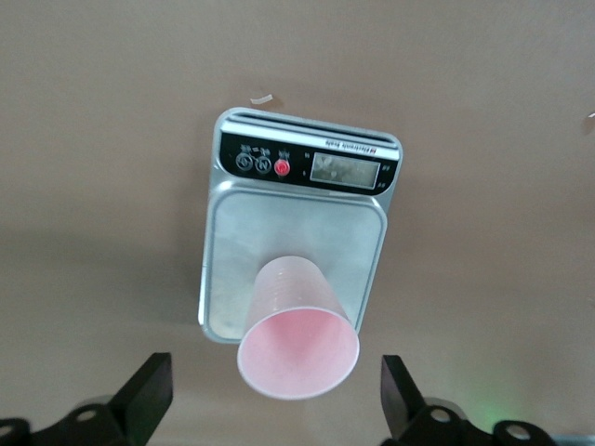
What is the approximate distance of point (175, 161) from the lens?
285 mm

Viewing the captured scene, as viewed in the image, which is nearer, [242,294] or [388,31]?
[388,31]

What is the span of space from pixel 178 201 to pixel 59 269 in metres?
0.12

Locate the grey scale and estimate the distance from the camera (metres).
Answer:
[296,237], 0.291 metres

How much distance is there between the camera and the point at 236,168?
0.27 metres

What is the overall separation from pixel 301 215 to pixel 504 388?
1.240ft

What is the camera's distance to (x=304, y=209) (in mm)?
282

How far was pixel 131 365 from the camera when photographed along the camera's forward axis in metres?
0.36

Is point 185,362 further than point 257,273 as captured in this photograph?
Yes

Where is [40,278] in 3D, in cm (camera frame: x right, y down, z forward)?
(-22.6, 4.5, 31.1)

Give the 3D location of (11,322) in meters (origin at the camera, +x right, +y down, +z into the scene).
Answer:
(-0.263, 0.087, 0.325)

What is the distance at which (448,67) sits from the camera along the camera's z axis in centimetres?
28.2

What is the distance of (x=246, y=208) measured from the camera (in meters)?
0.28

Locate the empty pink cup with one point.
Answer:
(297,328)

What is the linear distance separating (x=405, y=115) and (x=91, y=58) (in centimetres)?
23.8

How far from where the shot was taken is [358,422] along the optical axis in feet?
1.46

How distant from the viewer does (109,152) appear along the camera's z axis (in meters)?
0.28

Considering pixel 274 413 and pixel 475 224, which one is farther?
pixel 274 413

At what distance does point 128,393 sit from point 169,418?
0.34m
